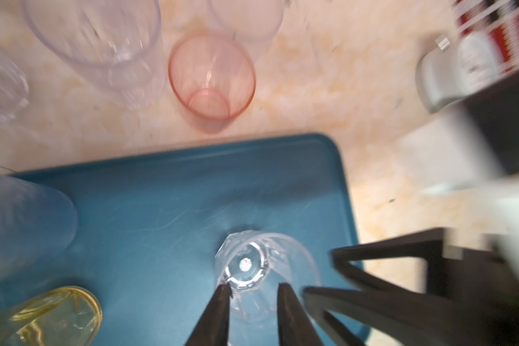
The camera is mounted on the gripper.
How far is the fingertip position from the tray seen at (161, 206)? Around 163 mm
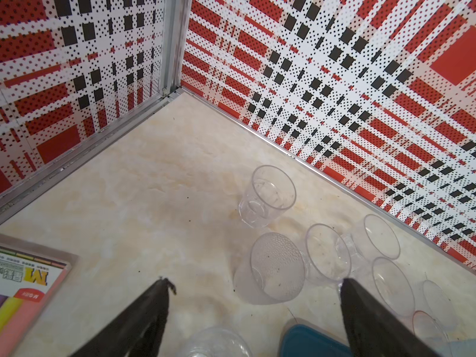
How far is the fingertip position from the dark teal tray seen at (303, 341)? Around 285 mm
